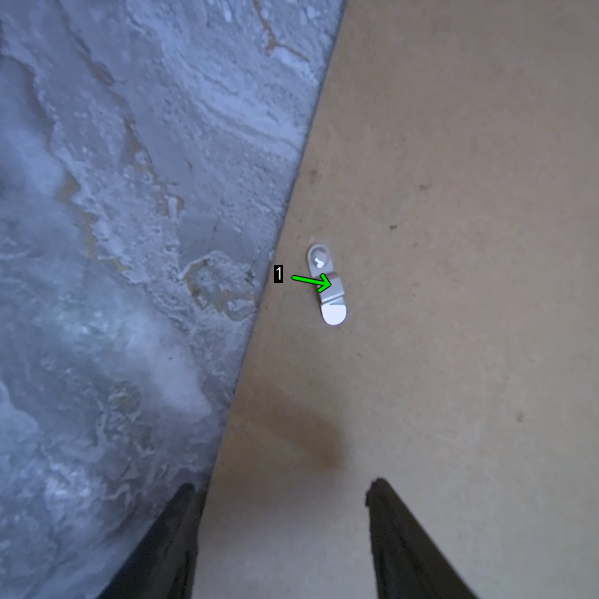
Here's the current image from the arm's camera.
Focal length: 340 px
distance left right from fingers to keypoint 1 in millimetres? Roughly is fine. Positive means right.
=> 14
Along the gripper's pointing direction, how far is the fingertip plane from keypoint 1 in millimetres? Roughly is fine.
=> 33
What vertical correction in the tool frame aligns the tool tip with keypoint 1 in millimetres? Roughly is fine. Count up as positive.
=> 48
